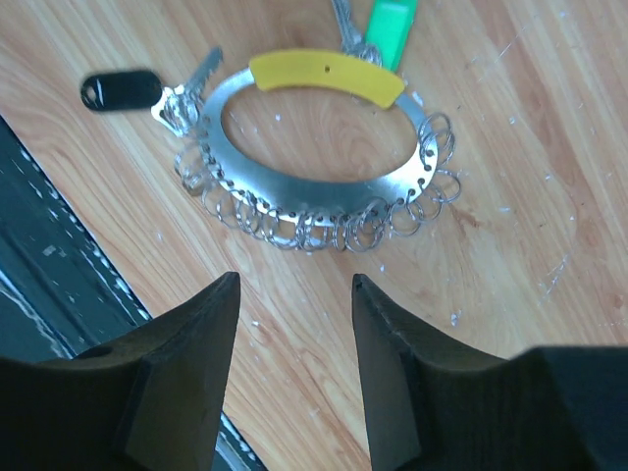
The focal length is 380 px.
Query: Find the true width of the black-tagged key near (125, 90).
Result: ~2.1 centimetres
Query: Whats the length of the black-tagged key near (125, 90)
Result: ~4.8 centimetres
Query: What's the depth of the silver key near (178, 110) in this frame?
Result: ~21.7 centimetres
